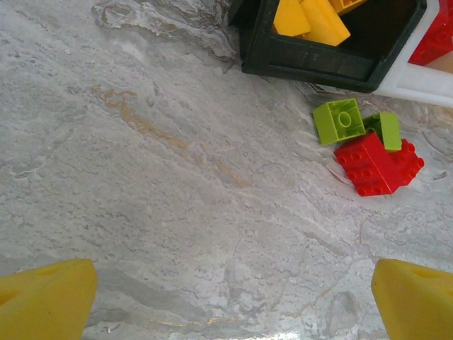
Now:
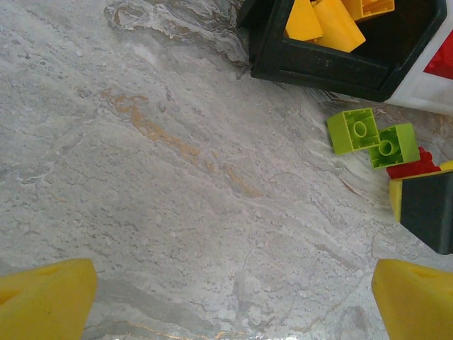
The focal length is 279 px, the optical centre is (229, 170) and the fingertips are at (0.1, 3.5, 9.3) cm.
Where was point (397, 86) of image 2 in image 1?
[383, 77]
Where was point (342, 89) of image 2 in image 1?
[330, 81]
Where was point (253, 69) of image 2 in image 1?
[243, 65]
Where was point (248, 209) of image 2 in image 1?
[237, 199]
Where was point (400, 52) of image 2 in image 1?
[385, 44]
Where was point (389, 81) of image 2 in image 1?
[375, 72]
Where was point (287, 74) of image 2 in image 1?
[276, 69]
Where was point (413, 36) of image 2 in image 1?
[397, 28]
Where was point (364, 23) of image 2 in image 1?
[347, 16]
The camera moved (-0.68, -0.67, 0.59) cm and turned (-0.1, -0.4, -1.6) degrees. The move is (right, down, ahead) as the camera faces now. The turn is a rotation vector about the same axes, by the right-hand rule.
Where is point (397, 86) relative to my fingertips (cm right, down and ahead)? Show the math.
In image 1: (383, 77)
Lens distortion: small
Corrected for the turn = (383, 77) rotated by (0.1, 0.4, 1.6) degrees = (388, 80)
Disparity in x = 388 - 397 = -9 px, too small to triangulate
Depth ≈ 21.3 cm
Right of the camera ≈ 13.0 cm
Down from the camera ≈ -6.5 cm
From the fingertips = (right, down, depth) - fingertips = (13.0, -6.5, 21.3) - (0.1, 3.5, 9.3) = (12.9, -10.0, 12.0) cm
If I closed now, would that point be between the fingertips? no
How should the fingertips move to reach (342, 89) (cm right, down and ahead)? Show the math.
In image 1: (330, 81)
Lens distortion: small, but the parallax is too slight for a reliable depth
Depth ≈ 20.9 cm
Right of the camera = (x - centre x) · depth / focal length = (342 - 229) · 20.9 / 279 = 8.5 cm
Down from the camera = (y - centre y) · depth / focal length = (89 - 170) · 20.9 / 279 = -6.1 cm
From the fingertips = (right, down, depth) - fingertips = (8.5, -6.1, 20.9) - (0.1, 3.5, 9.3) = (8.4, -9.6, 11.6) cm
If I closed now, would that point be between the fingertips? no
